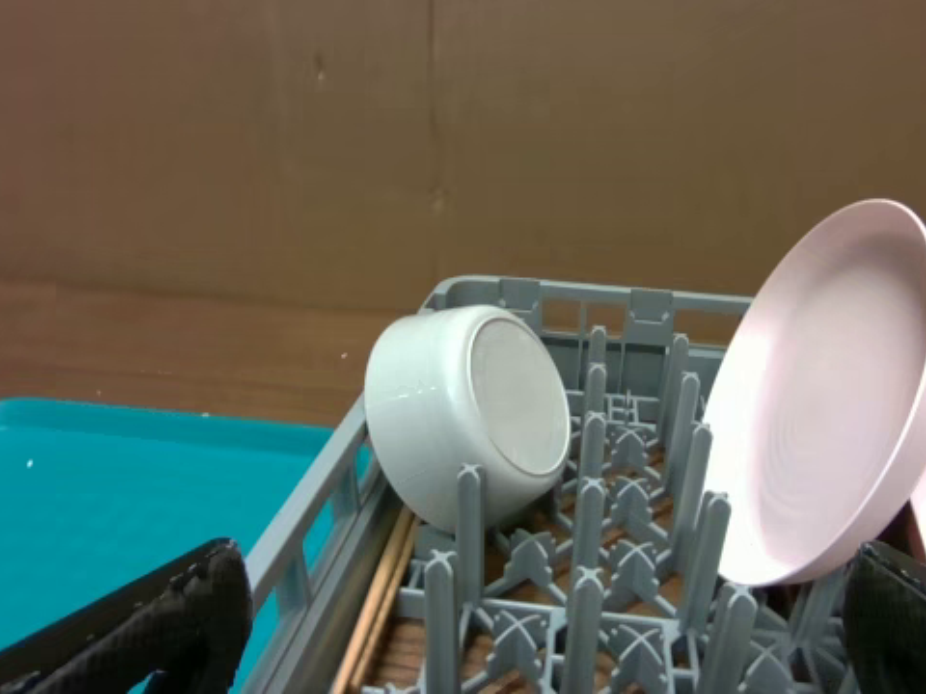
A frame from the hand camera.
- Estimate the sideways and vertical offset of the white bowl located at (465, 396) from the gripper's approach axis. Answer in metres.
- Left by 0.035 m; down by 0.061 m
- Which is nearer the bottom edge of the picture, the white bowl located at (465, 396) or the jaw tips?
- The jaw tips
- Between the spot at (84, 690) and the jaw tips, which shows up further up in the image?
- The jaw tips
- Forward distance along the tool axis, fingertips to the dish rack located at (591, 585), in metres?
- Approximately 0.081 m
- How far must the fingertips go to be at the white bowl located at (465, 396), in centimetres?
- Approximately 17.9 cm
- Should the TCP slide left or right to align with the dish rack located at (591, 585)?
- Right
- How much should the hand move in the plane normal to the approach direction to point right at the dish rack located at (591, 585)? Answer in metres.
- Right by 0.015 m; down by 0.084 m
